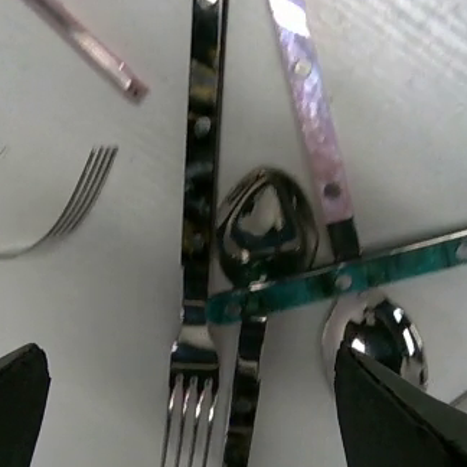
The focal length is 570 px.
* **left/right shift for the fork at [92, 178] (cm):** 4.6 left
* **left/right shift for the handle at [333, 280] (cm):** 5.3 right
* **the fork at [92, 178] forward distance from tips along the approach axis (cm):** 10.8
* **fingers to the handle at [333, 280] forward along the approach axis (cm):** 6.5
